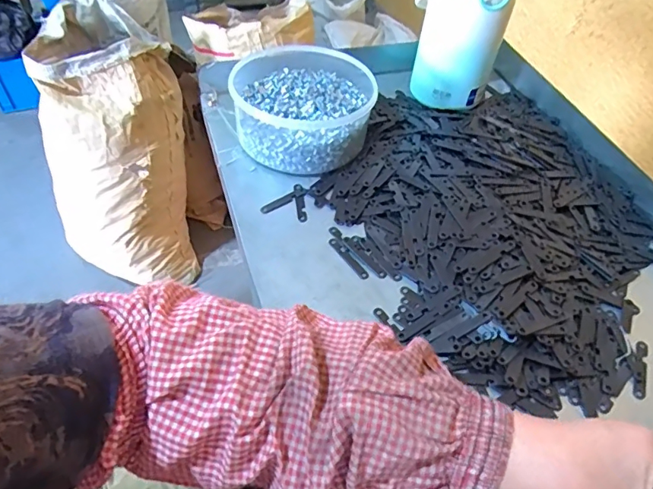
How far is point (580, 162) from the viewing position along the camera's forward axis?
528 millimetres

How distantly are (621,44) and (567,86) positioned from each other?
7.88 inches

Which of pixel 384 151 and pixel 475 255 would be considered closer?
pixel 475 255

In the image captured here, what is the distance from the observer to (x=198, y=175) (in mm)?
1524

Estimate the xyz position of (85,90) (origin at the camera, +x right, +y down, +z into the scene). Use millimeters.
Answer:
(-536, -343, 1079)

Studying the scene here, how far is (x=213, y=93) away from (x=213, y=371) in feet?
1.36

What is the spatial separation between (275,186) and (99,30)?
3.504 ft

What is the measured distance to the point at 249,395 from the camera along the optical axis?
0.26m

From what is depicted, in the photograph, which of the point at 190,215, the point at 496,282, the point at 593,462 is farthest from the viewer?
the point at 190,215

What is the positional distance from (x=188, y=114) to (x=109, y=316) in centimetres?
128.6

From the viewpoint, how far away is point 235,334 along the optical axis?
0.28m

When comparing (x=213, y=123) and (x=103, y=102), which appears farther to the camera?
(x=103, y=102)

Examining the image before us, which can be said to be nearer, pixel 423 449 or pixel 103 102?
pixel 423 449

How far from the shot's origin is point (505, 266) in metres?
0.41

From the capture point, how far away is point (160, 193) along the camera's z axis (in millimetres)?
1249

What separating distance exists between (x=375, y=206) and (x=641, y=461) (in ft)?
0.96

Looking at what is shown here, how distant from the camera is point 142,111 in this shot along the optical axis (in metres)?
1.15

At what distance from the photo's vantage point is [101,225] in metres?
1.23

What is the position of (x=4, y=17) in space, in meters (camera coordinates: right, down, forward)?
(-1.104, -0.781, 1.663)

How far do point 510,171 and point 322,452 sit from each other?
0.36m

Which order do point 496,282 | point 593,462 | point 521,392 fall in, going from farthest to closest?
point 496,282, point 521,392, point 593,462

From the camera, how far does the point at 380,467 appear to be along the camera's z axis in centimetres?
24.8

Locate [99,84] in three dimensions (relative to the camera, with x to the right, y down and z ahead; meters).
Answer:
(-0.508, -0.358, 1.084)
